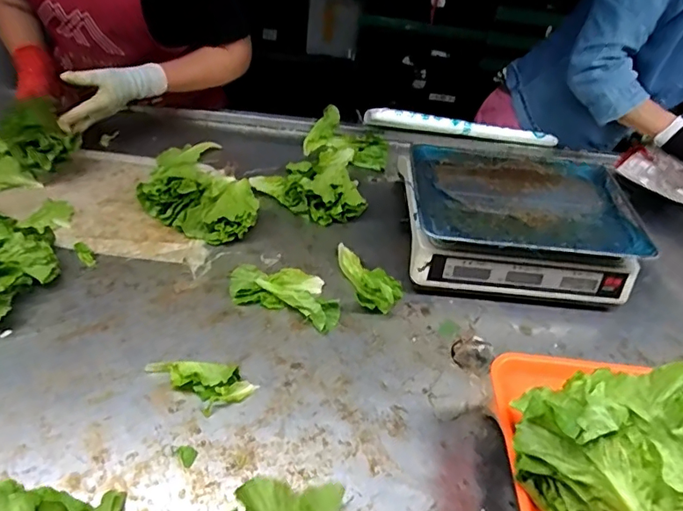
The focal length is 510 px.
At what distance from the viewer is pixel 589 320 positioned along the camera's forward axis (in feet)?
2.450

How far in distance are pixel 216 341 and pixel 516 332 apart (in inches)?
16.15

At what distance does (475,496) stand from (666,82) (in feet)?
2.919

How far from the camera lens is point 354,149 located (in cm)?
98.5

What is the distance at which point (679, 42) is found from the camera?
3.085ft

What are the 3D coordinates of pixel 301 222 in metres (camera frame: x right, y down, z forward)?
(-0.065, -0.054, 0.842)

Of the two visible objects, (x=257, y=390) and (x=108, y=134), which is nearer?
(x=257, y=390)

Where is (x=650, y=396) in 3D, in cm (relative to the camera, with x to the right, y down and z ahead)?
(24.1, 11.0, 40.3)

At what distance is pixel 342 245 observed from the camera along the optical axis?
0.771 meters

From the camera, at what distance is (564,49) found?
105.0 cm

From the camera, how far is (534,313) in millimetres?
747

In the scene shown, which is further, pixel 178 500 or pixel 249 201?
pixel 249 201

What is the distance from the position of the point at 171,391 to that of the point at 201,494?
0.407 feet

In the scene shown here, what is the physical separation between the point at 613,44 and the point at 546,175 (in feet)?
1.207

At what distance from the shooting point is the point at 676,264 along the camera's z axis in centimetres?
85.8

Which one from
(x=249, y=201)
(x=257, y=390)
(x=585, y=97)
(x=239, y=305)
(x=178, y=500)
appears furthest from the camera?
(x=585, y=97)

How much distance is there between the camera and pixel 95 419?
0.554m

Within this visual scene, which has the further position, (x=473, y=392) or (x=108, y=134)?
(x=108, y=134)

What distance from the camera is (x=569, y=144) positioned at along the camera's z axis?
112.7 cm

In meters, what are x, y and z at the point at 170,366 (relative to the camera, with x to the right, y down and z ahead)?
(-0.202, 0.131, 0.604)

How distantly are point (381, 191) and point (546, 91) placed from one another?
1.502 ft

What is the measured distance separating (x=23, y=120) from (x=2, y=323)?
31.5 centimetres

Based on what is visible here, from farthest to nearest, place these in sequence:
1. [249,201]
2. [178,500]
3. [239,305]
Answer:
[249,201] > [239,305] > [178,500]
